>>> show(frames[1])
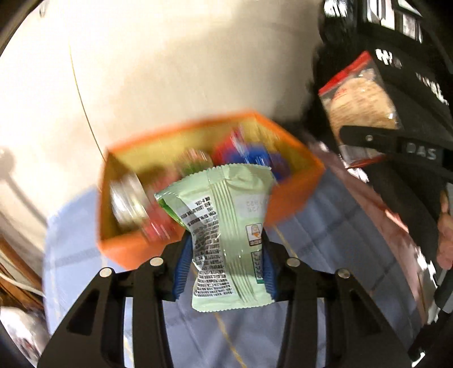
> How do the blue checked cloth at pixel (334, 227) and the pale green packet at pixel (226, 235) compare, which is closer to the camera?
the pale green packet
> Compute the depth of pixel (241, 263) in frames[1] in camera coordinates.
about 0.101 meters
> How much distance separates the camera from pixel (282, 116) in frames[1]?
about 0.468 meters
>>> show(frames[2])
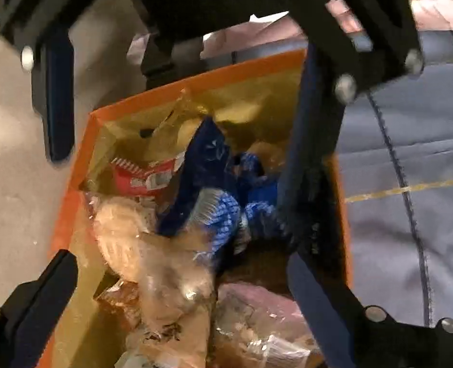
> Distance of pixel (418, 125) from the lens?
about 0.287 meters
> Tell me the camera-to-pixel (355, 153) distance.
about 0.307 meters
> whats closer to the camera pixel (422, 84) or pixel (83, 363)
pixel (83, 363)
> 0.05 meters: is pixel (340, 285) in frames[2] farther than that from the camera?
yes
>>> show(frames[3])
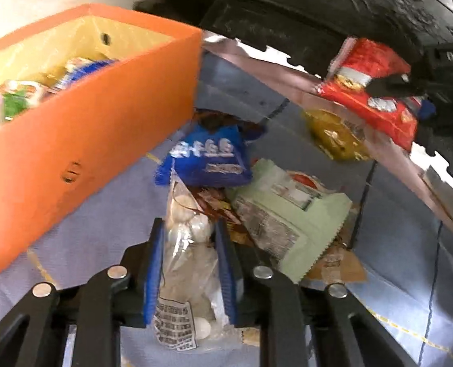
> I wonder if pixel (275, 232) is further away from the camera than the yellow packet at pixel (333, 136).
no
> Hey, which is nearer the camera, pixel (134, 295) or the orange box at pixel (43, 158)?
pixel (134, 295)
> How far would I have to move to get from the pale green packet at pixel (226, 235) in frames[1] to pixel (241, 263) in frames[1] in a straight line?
about 0.021 meters
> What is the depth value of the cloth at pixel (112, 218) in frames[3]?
about 0.185 meters
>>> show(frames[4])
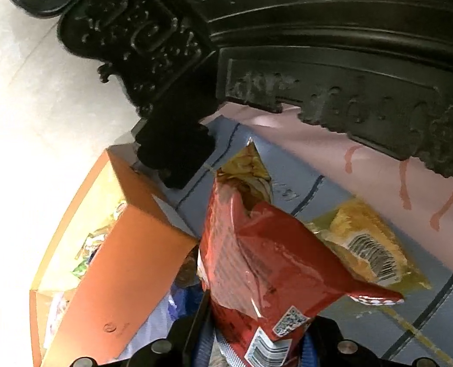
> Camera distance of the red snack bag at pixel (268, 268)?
about 0.072 meters
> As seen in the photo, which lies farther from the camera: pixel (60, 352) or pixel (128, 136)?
pixel (128, 136)
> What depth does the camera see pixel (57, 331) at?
about 0.242 meters
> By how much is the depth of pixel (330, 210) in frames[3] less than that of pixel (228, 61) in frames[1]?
0.103 meters
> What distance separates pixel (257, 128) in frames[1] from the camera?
about 0.423 meters
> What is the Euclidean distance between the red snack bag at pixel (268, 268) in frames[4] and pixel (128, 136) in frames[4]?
about 0.421 meters
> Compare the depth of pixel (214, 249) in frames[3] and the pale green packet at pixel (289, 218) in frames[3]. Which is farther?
the pale green packet at pixel (289, 218) in frames[3]
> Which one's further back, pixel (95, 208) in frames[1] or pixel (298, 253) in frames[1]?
pixel (95, 208) in frames[1]
